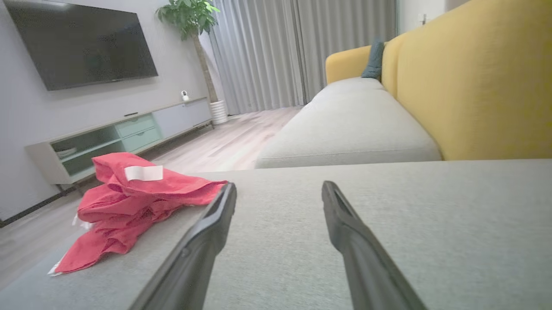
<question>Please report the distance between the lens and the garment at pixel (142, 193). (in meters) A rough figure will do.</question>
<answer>0.33 m</answer>
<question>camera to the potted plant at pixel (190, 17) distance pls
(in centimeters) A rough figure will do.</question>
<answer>301 cm</answer>
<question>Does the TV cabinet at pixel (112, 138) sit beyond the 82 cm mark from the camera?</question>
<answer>yes</answer>
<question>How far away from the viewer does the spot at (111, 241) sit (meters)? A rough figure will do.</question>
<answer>0.32 m</answer>
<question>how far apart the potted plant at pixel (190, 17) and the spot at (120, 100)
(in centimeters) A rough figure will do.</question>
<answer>164 cm</answer>
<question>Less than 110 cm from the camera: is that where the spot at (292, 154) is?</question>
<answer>yes</answer>
